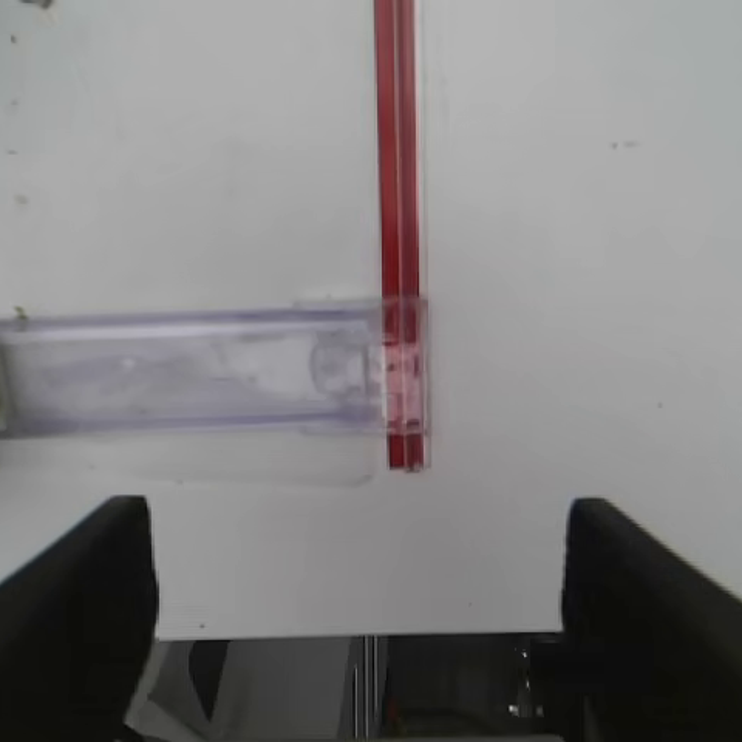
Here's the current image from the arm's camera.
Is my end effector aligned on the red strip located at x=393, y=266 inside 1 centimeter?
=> no
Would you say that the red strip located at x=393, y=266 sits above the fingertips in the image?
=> Yes.
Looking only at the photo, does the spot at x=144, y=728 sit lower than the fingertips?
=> Yes.
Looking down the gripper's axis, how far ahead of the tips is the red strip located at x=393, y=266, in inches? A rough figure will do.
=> The red strip located at x=393, y=266: 4 inches.
